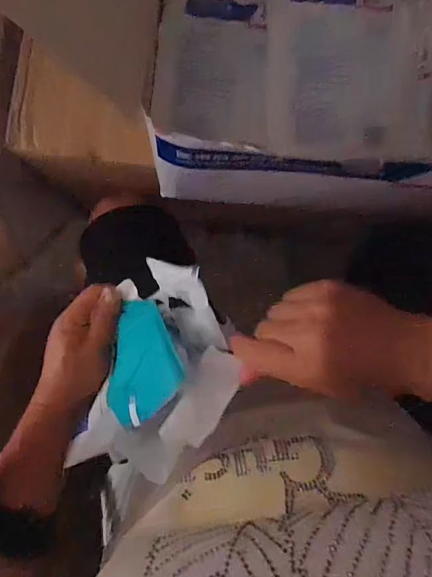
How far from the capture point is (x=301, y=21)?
0.302 m

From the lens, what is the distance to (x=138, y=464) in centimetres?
28.9

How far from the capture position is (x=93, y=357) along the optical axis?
34.0 cm

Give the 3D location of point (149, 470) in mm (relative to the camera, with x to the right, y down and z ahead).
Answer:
(-48, 120, 281)

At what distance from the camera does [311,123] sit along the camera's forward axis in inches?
12.49

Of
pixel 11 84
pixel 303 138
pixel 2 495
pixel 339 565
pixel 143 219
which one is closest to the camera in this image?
pixel 339 565

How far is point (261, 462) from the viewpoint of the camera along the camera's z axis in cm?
27.3

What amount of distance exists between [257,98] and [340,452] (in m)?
0.264

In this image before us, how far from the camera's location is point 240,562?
0.618ft

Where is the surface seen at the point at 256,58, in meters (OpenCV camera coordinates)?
(0.034, -0.195, 0.302)

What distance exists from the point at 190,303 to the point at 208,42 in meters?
0.217

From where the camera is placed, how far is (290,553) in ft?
0.622

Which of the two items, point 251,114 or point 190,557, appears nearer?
point 190,557

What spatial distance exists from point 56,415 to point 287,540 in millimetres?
203

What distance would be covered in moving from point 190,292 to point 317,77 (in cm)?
21.0

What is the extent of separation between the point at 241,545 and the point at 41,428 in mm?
188

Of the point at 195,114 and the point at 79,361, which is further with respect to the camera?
the point at 79,361

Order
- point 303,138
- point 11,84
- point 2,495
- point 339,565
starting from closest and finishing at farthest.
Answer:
point 339,565 < point 2,495 < point 303,138 < point 11,84

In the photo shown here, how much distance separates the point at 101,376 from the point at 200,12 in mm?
325

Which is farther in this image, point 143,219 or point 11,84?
point 143,219

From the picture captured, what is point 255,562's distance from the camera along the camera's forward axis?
7.39 inches

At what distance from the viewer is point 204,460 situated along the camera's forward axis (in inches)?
11.11

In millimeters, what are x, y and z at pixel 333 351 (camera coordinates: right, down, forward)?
(69, 35, 250)
